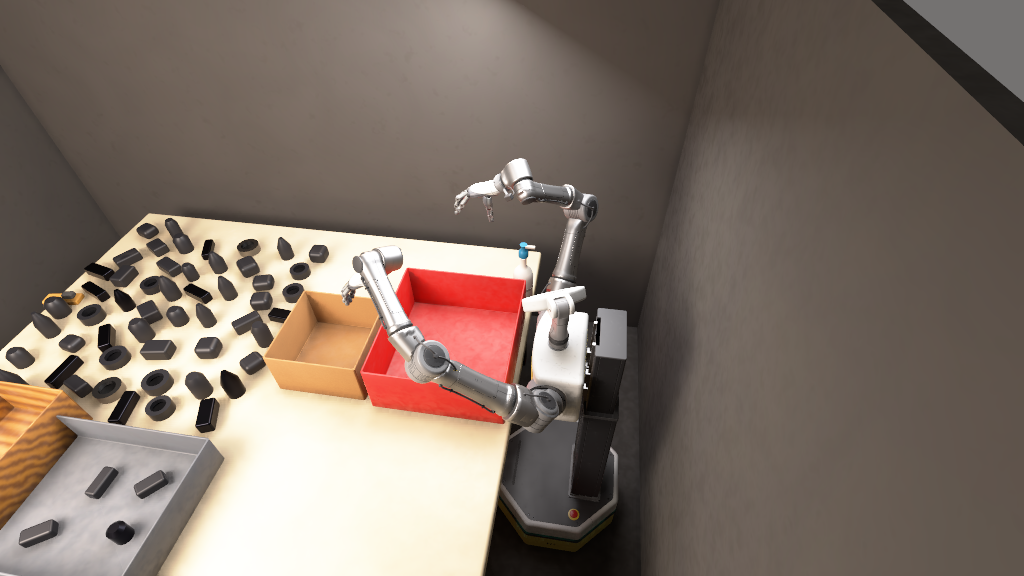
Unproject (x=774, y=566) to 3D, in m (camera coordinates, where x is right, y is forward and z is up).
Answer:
(0.488, 0.961, -0.517)

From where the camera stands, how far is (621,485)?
252.0cm

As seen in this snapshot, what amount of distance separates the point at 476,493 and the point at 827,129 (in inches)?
57.01

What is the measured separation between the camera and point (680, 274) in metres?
2.094

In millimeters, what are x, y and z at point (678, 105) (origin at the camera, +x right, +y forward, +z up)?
(713, 2215, 781)

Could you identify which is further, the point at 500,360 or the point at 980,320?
the point at 500,360

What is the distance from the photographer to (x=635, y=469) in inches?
101.45

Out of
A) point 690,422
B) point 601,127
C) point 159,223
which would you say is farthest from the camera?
point 159,223

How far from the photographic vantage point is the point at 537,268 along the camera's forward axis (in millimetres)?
2537

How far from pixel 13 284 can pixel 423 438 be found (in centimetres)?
258.7

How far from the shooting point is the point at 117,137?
2.822 m

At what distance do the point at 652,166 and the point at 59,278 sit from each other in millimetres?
3405

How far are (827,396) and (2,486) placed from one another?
233.8cm

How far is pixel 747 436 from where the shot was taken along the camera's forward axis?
1168 millimetres

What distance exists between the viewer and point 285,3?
2.175m

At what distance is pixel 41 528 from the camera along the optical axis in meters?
1.629

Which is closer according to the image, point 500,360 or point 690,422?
point 690,422

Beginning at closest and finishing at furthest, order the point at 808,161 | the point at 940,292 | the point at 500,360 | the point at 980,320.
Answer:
1. the point at 980,320
2. the point at 940,292
3. the point at 808,161
4. the point at 500,360

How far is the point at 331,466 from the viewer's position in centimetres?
181.9

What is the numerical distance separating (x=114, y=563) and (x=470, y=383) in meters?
1.255

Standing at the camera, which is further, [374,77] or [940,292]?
[374,77]

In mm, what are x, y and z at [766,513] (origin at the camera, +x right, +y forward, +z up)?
(502, 1022, -445)

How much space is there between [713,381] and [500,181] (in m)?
0.893
